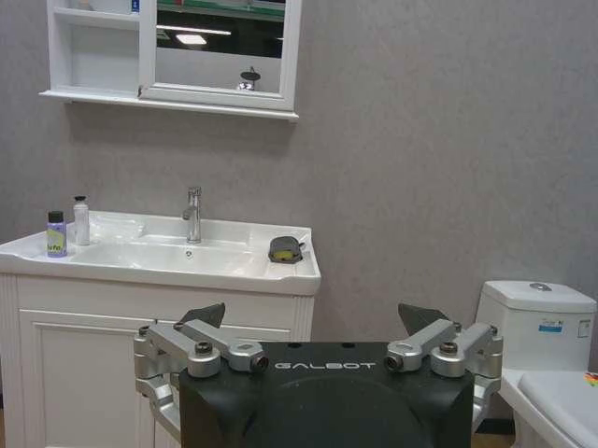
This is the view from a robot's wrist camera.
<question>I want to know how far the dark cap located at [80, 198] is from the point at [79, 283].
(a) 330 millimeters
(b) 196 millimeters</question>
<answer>(a)</answer>
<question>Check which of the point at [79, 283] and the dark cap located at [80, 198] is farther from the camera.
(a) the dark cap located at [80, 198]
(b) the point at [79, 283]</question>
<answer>(a)</answer>
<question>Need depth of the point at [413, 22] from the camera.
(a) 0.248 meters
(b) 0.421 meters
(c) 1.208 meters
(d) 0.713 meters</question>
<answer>(c)</answer>
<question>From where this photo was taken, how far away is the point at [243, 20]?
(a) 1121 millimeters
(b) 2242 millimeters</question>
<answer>(a)</answer>
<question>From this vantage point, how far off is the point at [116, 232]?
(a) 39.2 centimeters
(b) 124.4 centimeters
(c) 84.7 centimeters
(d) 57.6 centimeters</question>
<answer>(b)</answer>
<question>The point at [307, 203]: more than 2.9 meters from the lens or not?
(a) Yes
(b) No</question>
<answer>(b)</answer>
